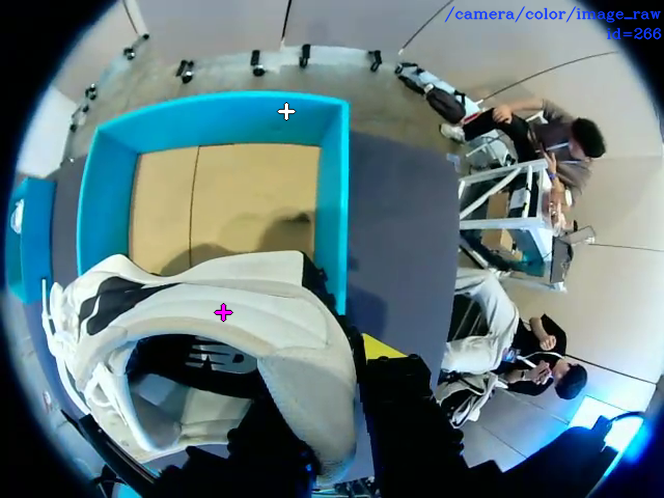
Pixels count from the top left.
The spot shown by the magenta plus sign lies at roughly 76 millimeters from the camera.
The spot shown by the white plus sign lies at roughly 219 millimeters from the camera.
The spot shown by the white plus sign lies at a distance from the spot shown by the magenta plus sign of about 246 millimeters.
